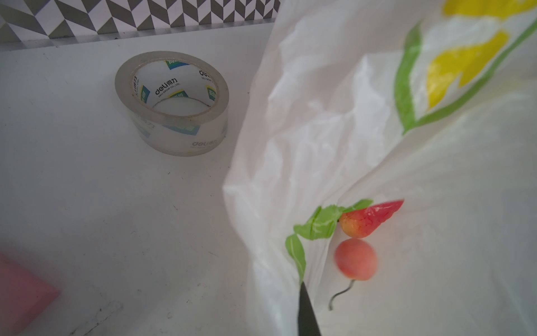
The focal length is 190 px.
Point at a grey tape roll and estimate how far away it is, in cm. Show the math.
Position in the image: (159, 76)
Opposite edges: (168, 153), (174, 52)
Size in pixels = sqrt((174 - 168)^2 + (153 - 52)^2) = 101 px
Actual size ≈ 10.8 cm
Depth = focal length * actual size / size in pixels = 190 * 10.8 / 101 = 20.3 cm
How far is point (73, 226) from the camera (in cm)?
16.2
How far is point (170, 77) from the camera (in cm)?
22.0
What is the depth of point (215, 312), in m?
0.171
